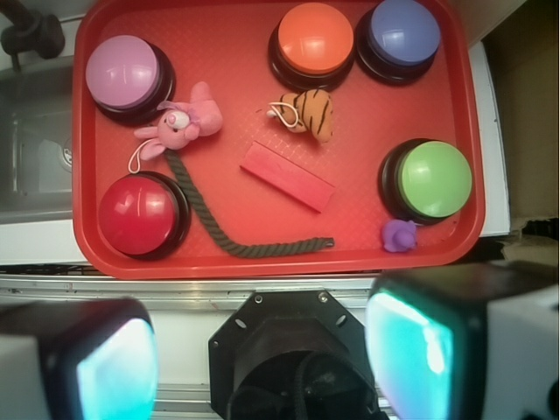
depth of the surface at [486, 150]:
0.29 m.
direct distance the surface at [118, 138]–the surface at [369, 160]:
0.26 m.
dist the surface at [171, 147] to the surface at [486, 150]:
0.33 m.
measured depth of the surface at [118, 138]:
0.29 m.
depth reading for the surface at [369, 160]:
0.29 m.
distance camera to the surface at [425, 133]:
0.29 m.
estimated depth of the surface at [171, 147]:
0.27 m.
